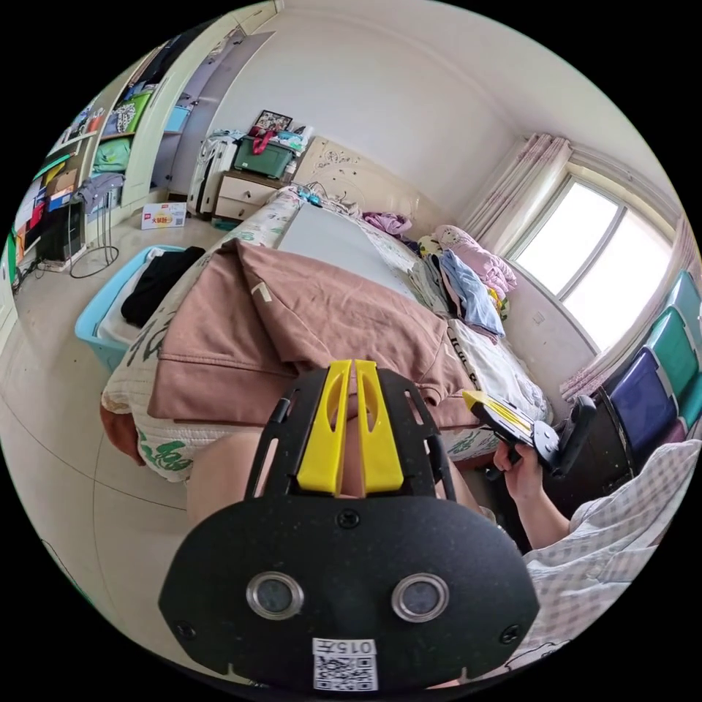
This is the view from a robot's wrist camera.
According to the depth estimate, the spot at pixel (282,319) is 10.6 inches from the camera.
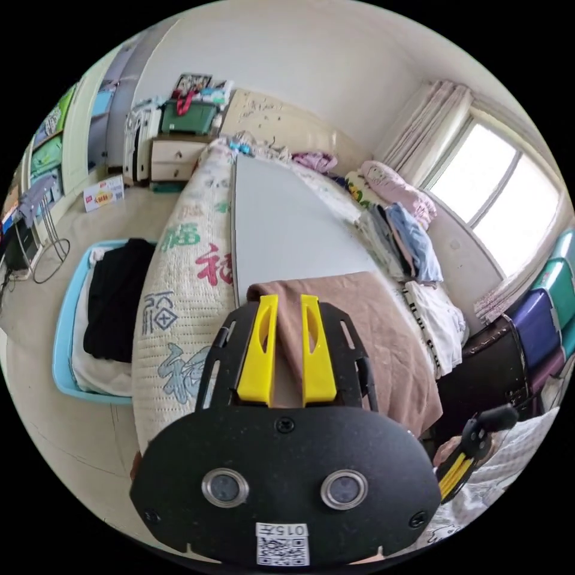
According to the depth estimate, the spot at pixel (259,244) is 15.7 inches from the camera.
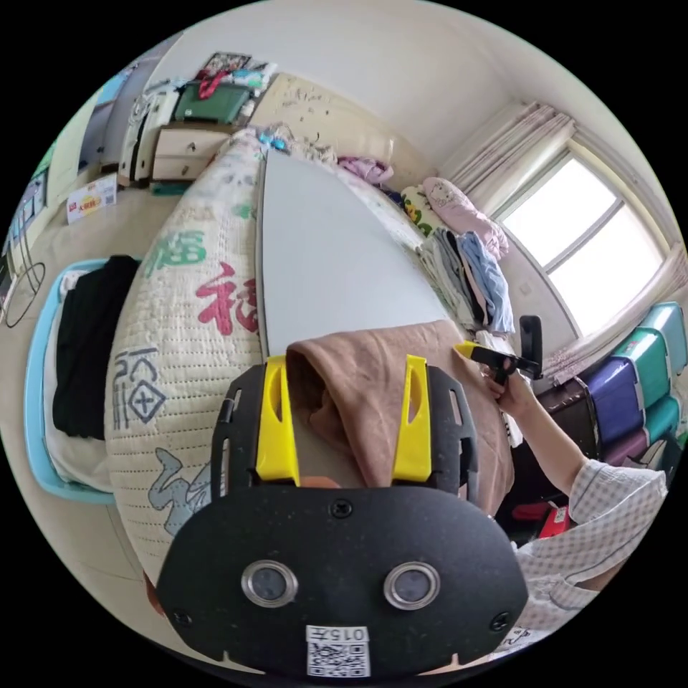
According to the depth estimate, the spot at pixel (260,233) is 11.6 inches from the camera.
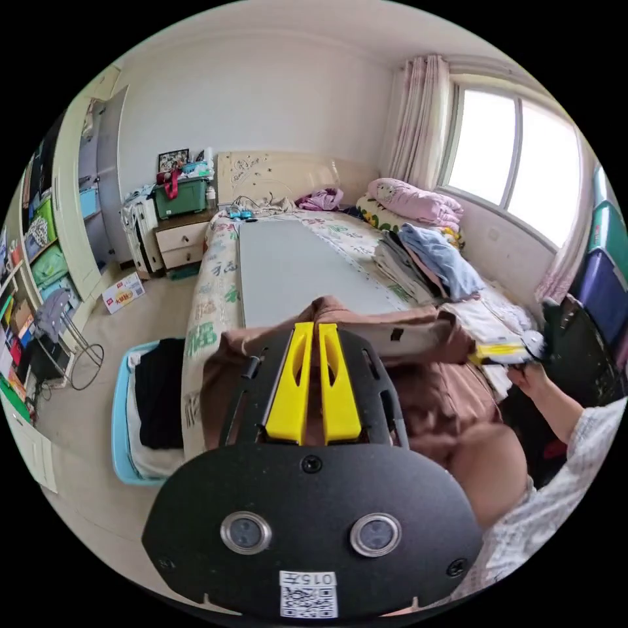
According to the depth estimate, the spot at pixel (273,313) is 20.6 inches from the camera.
